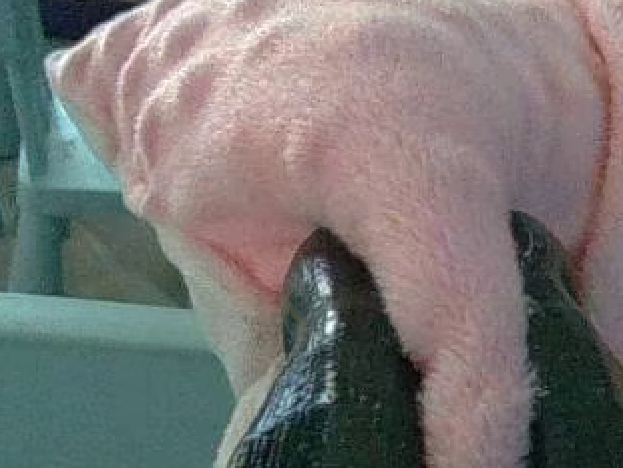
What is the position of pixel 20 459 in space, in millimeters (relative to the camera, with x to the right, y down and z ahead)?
(-115, 90, 332)

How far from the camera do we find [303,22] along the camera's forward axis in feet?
0.327

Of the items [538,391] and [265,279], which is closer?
[538,391]

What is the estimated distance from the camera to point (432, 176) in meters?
0.073

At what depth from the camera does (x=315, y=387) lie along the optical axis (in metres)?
0.062

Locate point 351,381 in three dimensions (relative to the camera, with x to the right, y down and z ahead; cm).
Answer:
(0.3, 1.1, 6.2)

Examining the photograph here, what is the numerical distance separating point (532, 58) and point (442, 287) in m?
0.056

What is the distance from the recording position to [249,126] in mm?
91

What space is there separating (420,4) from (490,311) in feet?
0.168

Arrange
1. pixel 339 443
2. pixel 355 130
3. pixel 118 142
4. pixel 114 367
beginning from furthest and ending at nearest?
pixel 114 367 → pixel 118 142 → pixel 355 130 → pixel 339 443

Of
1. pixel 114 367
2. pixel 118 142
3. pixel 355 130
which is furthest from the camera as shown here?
pixel 114 367

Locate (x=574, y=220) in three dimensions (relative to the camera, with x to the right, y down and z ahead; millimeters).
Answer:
(33, -2, 100)

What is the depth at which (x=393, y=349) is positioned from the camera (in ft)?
0.216

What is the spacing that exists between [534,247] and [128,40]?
10.6 cm

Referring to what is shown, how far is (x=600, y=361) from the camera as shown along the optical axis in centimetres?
6.2

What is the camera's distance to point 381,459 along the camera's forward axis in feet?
0.192

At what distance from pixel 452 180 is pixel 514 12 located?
58 mm

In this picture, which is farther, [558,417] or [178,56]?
[178,56]

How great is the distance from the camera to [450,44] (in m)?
0.093

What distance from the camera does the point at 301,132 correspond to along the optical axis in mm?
83

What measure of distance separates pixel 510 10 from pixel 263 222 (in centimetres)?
5.3

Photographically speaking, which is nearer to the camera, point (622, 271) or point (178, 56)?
point (622, 271)
